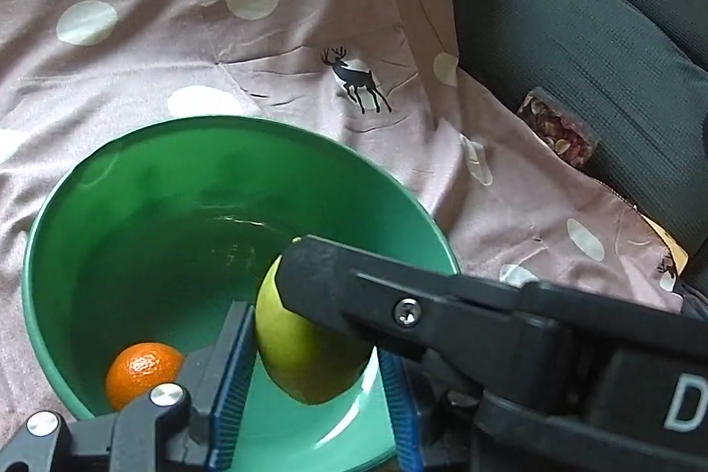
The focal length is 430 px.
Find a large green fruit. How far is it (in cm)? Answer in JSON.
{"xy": [302, 366], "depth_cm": 10.1}
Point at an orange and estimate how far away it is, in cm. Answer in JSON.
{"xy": [143, 373], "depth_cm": 15.7}
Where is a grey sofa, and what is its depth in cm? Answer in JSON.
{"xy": [600, 33], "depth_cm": 53.8}
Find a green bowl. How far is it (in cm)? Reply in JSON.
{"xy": [46, 241], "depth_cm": 15.6}
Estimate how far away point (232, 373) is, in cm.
8.7
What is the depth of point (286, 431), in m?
0.195
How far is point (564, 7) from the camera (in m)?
0.565
